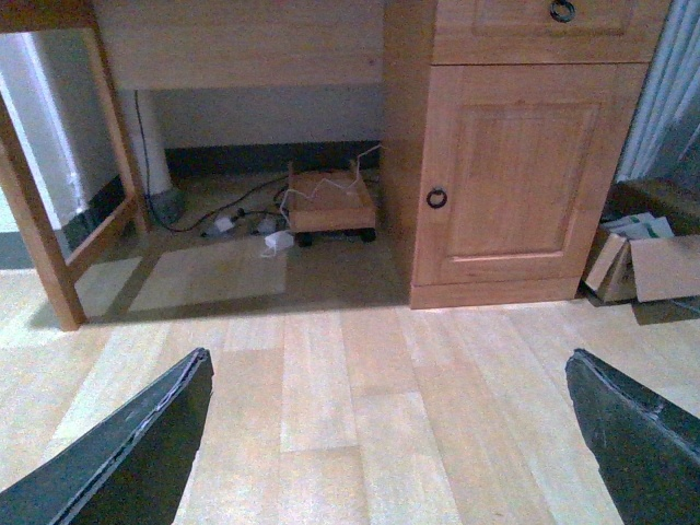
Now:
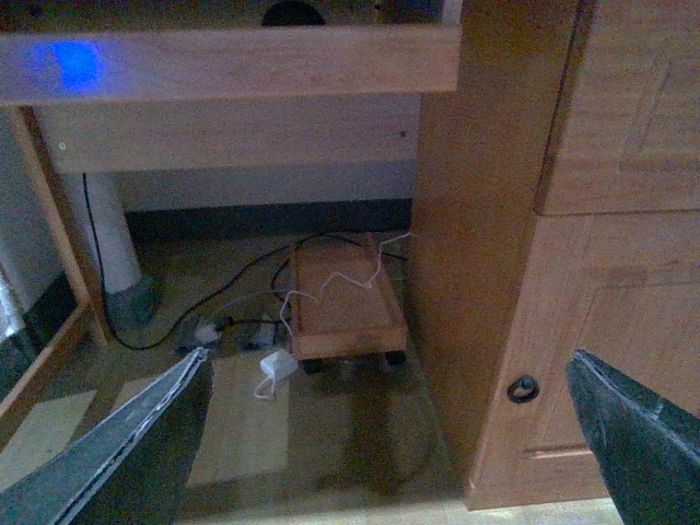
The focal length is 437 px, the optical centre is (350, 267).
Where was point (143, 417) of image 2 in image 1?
on the gripper
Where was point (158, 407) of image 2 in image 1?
on the gripper
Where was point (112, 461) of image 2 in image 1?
on the gripper
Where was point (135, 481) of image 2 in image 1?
on the gripper
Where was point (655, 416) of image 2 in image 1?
on the gripper
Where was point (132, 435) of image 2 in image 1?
on the gripper
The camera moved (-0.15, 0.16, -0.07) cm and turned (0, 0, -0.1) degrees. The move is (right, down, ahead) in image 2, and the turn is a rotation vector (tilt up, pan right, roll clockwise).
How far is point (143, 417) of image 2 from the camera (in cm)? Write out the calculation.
Match in image 1: it moves with the camera, so can't triangulate
Estimated depth ≈ 7.5 cm
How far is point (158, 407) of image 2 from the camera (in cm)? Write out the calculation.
Match in image 1: it moves with the camera, so can't triangulate
Estimated depth ≈ 7.8 cm
